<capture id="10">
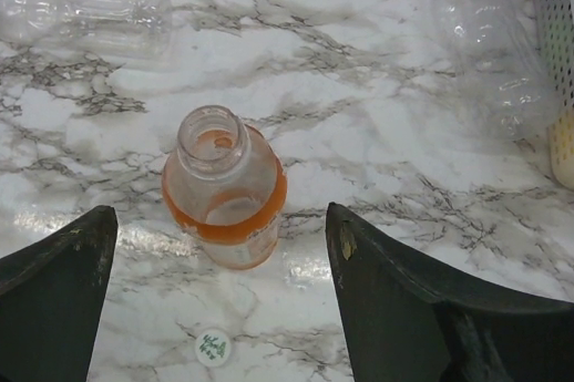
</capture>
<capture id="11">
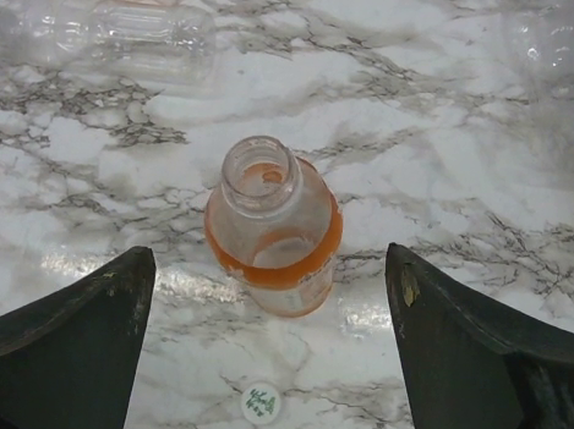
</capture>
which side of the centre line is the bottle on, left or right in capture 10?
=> Left.
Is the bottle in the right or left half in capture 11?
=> Left.
